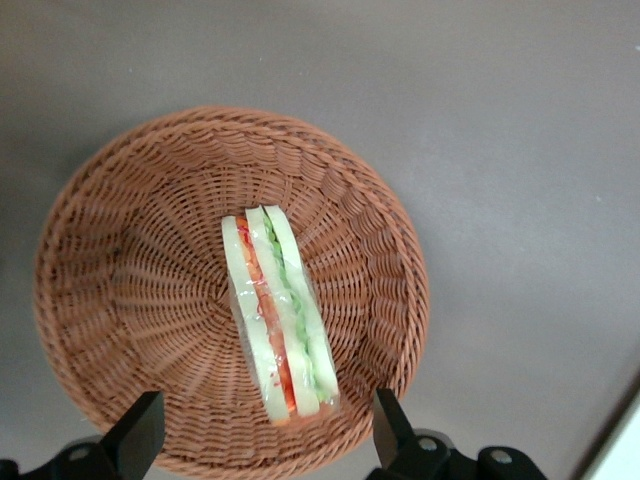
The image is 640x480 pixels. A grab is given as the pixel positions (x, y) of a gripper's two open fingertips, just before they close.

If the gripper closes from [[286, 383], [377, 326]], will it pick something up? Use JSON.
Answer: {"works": false, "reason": "finger_hits_object"}

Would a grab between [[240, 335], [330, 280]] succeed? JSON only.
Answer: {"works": false, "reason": "slips"}

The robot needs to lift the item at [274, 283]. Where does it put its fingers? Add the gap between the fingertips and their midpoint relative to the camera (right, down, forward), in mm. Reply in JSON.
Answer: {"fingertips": [[249, 371], [337, 331]], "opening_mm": 62, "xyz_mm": [-19, 67, 245]}

